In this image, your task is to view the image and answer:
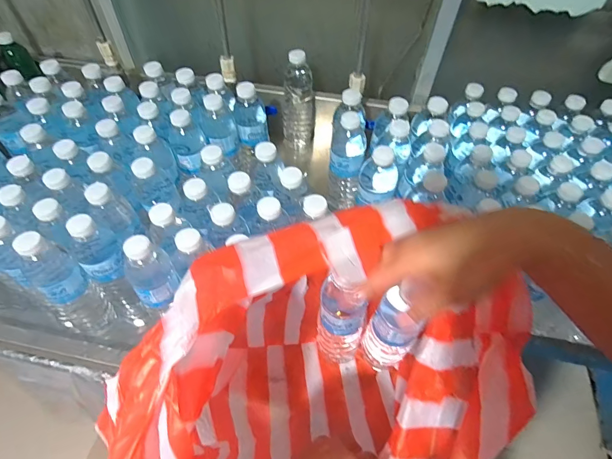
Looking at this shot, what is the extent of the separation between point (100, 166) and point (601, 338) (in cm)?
61.0

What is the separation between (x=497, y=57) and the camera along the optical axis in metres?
0.933

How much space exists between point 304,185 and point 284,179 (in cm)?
2.9

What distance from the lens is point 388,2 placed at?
0.884 metres

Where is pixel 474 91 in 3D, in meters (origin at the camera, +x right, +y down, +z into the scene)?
(0.322, -0.264, 0.712)

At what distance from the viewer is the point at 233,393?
1.636ft

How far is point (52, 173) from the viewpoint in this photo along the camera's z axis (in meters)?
0.497

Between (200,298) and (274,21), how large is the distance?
0.741 m

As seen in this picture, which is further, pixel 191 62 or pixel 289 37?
pixel 191 62

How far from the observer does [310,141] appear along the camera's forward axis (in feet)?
2.788

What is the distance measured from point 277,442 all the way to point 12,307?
51.4 centimetres

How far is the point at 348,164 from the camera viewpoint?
0.623m

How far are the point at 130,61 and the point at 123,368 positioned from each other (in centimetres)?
91.4

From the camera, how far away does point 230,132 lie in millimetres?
649

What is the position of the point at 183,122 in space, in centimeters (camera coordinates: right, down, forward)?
(-19.9, -17.2, 58.5)

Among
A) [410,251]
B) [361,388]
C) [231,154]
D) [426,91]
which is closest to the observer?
[410,251]

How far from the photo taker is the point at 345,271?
0.870 feet

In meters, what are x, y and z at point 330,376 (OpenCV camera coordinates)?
(0.036, 0.220, 0.530)

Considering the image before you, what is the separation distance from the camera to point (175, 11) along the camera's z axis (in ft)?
2.642

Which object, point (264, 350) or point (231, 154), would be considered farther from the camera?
point (231, 154)

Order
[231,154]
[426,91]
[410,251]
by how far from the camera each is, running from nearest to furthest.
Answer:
[410,251], [231,154], [426,91]

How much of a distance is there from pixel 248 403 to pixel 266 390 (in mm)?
31

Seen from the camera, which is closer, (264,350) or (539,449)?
(264,350)
